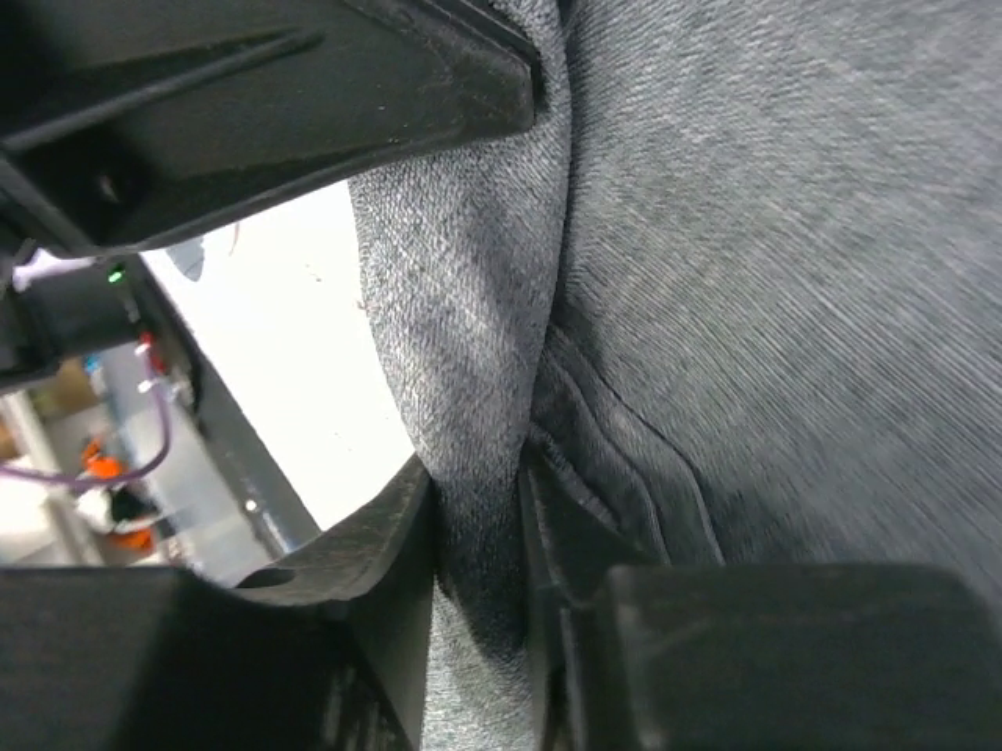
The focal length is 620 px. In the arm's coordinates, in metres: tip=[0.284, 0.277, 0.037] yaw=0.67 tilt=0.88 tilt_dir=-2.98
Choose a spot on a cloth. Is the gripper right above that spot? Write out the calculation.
Cloth: at (714, 288)
Going straight down, the gripper lands at: (526, 435)
Error right in the picture ≈ 0.042 m
Error up in the picture ≈ 0.048 m
Picture right, in the arm's axes = (cos(yaw), sin(yaw)) = (cos(0.67), sin(0.67)) = (0.784, 0.621)
Picture up, in the arm's axes = (-sin(yaw), cos(yaw)) = (-0.621, 0.784)
Move = error right × picture right + error up × picture up = 0.042 × (0.784, 0.621) + 0.048 × (-0.621, 0.784) = (0.003, 0.064) m
Target = tip + move = (0.284, 0.277) + (0.003, 0.064) = (0.287, 0.341) m
Distance to move = √(0.003² + 0.064²) = 0.064 m
Lined up (within 0.02 m)? 0.064 ≥ 0.02, so no
